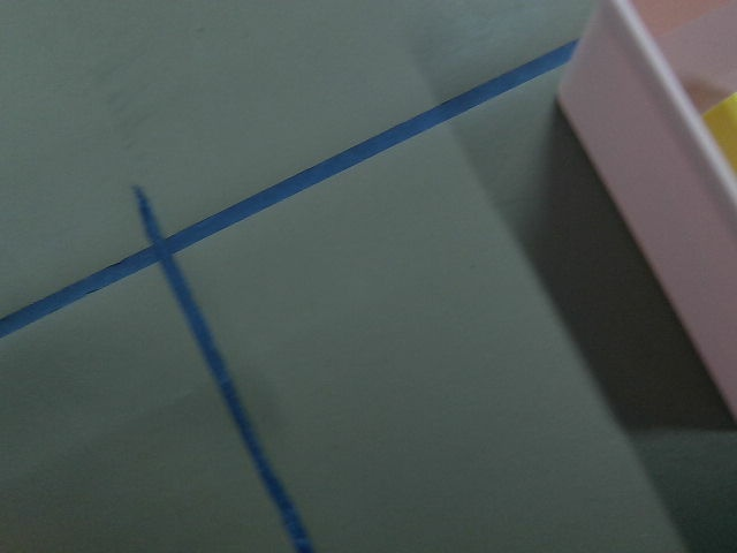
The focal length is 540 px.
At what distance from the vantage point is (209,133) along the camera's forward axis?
0.316m

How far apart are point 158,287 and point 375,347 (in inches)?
5.11

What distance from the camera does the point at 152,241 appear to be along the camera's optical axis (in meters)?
0.311

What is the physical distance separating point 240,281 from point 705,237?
23.2cm

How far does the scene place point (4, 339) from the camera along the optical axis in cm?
30.9

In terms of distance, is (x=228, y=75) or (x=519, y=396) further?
(x=228, y=75)

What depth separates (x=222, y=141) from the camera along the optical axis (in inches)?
12.40

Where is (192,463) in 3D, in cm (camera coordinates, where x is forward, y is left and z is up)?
(30.0, 9.9, -10.3)

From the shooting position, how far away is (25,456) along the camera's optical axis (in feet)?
0.995

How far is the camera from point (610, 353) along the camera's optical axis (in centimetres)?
29.7

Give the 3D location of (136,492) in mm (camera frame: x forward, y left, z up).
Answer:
(299, 130, -119)

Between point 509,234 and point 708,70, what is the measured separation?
0.490ft

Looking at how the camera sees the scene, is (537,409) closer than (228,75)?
Yes

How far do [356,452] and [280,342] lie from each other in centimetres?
7.4

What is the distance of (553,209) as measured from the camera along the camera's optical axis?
304 mm

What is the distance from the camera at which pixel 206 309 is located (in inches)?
12.08

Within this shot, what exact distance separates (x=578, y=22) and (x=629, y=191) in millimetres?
114

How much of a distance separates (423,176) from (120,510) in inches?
10.02

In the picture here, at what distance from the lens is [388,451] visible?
297 mm

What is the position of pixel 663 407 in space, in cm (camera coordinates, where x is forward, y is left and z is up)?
(29.3, -16.2, -7.0)
